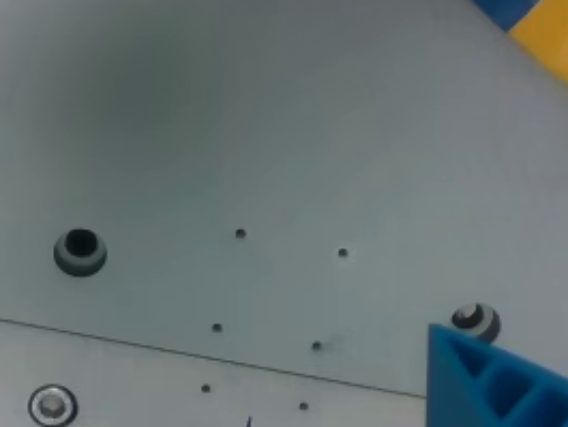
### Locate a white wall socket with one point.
No white wall socket in view

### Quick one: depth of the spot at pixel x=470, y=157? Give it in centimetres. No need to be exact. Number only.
44

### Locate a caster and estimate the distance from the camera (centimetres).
No caster visible

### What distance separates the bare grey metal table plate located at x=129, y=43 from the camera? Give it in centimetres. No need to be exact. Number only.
41

